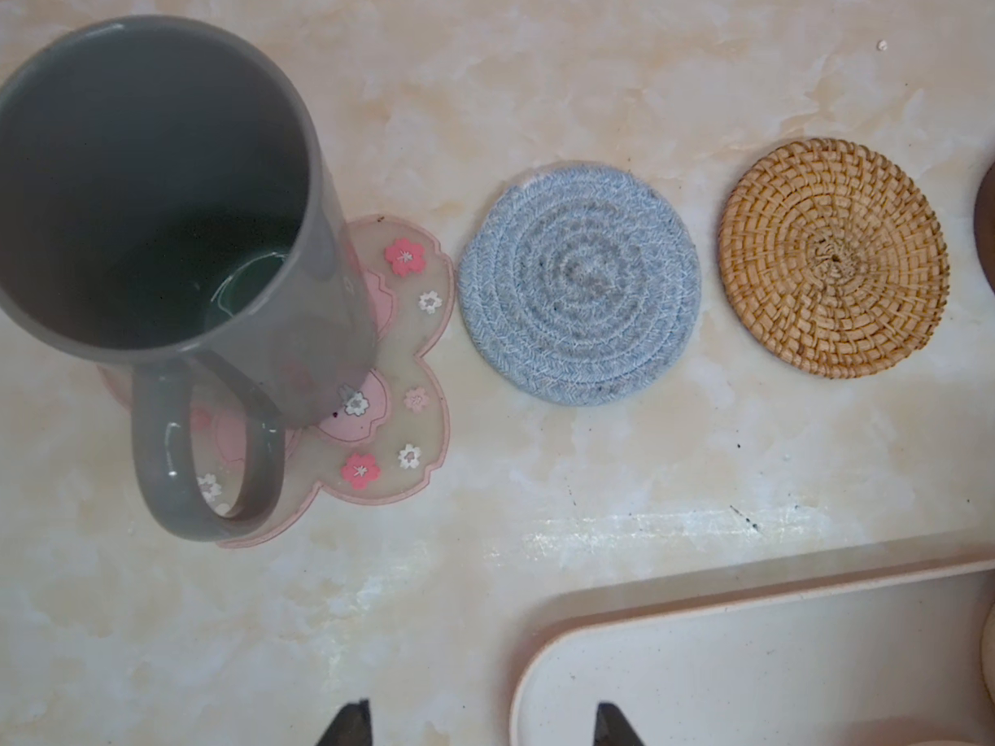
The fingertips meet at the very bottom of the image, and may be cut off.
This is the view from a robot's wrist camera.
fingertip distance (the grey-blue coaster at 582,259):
0.196 metres.
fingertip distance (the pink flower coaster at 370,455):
0.149 metres.
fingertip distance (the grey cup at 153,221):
0.178 metres.
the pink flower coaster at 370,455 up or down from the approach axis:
Down.
